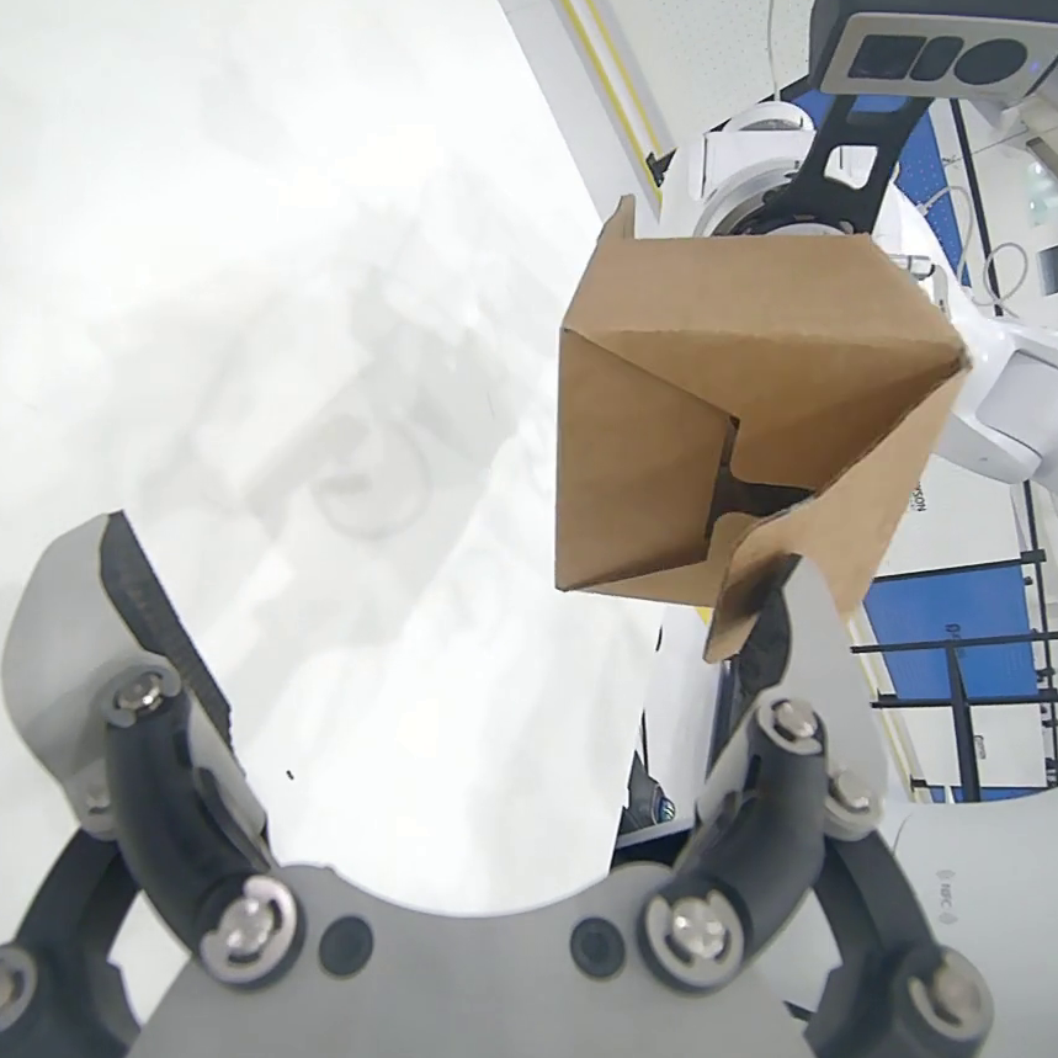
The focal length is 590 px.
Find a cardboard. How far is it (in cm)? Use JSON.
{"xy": [719, 370], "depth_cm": 12.4}
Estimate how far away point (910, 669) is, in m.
3.039
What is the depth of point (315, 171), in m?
0.315
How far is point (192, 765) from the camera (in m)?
0.074
